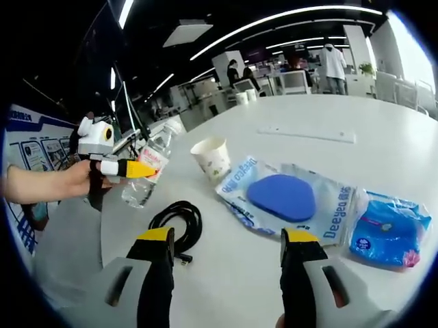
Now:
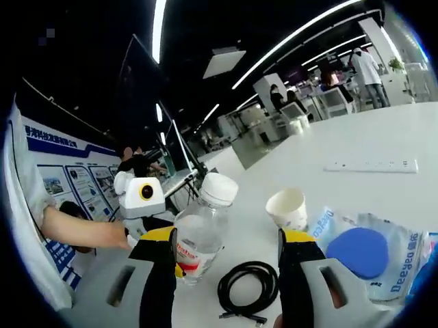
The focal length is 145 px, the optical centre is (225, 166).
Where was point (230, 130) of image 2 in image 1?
[181, 100]
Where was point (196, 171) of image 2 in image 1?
[138, 130]
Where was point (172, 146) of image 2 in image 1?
[119, 109]
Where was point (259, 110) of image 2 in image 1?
[213, 83]
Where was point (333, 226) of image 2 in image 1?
[255, 172]
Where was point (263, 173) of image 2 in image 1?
[201, 135]
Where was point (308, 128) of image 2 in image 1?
[255, 100]
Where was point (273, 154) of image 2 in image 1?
[215, 119]
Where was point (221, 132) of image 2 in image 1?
[171, 103]
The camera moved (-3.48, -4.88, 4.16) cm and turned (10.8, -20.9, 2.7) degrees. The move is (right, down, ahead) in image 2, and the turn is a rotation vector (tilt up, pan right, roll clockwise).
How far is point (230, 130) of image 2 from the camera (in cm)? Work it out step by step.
Match in image 1: (181, 100)
Lens distortion: too large to triangulate
Depth by eye ≈ 505.4 cm
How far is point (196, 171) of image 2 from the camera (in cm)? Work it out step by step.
Match in image 1: (138, 130)
Lens distortion: too large to triangulate
Depth by eye ≈ 62.2 cm
